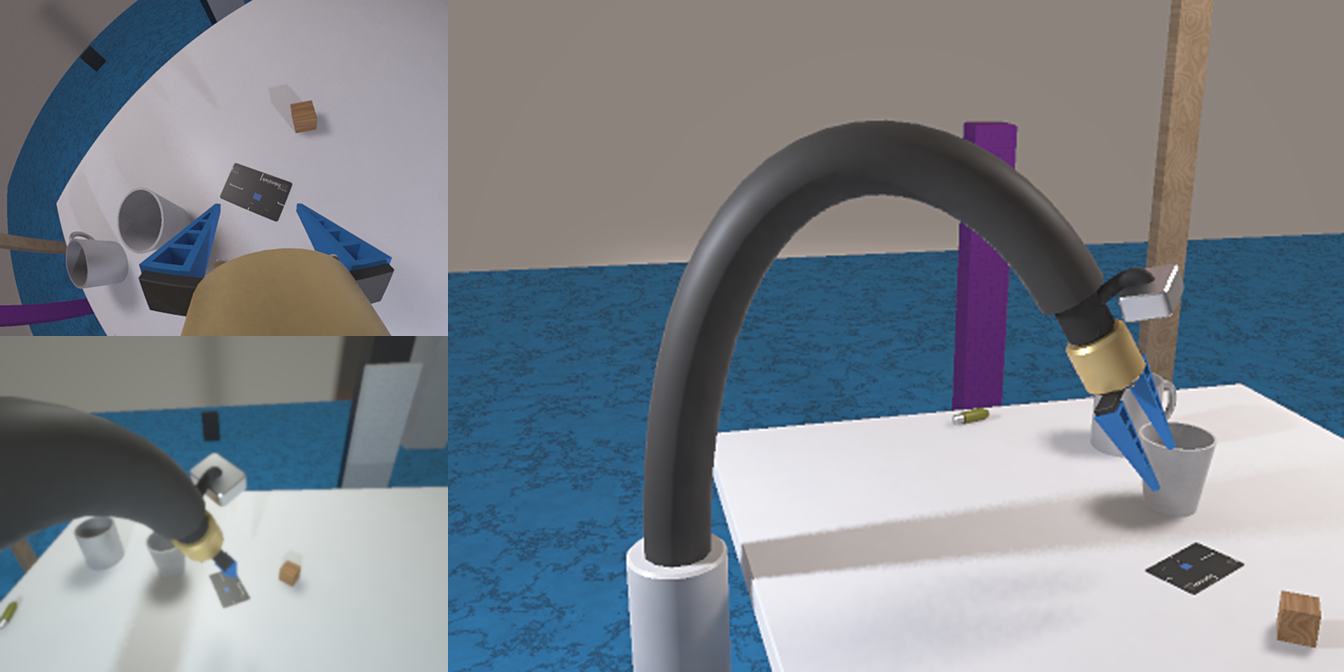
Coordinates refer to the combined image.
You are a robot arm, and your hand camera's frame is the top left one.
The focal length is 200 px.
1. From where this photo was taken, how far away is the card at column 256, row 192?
About 26.3 centimeters from the camera.
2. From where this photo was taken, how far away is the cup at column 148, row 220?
About 27.6 centimeters from the camera.
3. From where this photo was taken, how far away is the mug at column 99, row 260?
About 25.1 centimeters from the camera.
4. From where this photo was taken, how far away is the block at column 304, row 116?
About 23.8 centimeters from the camera.
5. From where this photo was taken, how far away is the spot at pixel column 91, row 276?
About 22.9 centimeters from the camera.
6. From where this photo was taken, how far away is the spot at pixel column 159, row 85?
About 40.2 centimeters from the camera.
